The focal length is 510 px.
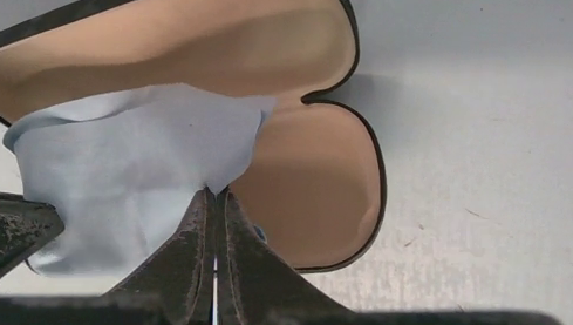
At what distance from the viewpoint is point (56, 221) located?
0.621ft

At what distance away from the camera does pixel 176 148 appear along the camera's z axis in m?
0.156

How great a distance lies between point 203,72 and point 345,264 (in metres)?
0.085

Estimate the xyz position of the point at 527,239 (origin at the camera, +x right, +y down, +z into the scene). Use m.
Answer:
(0.084, 0.027, 0.190)

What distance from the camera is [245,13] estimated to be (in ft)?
0.546

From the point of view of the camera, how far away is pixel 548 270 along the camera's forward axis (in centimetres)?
19.2

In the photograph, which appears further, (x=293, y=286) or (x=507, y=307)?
(x=507, y=307)

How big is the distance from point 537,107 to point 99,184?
0.500ft

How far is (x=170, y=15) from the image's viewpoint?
0.543ft

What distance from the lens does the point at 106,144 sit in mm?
173

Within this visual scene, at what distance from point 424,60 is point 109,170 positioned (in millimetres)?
117

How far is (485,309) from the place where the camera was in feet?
0.665

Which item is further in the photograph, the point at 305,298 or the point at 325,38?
the point at 325,38

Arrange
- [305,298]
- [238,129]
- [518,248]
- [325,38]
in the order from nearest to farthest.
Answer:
[305,298] → [238,129] → [325,38] → [518,248]

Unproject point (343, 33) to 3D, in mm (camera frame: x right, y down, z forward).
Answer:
(18, -42, 169)

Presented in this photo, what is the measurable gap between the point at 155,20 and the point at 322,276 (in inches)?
4.86

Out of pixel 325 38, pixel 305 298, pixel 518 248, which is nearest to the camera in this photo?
pixel 305 298

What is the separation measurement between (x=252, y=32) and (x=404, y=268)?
108 mm

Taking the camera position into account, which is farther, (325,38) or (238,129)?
(325,38)

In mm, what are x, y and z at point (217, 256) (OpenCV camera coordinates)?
(-13, 18, 95)

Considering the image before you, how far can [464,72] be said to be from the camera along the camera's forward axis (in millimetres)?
177

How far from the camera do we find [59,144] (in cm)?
18.2

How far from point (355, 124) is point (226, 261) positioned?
95 millimetres
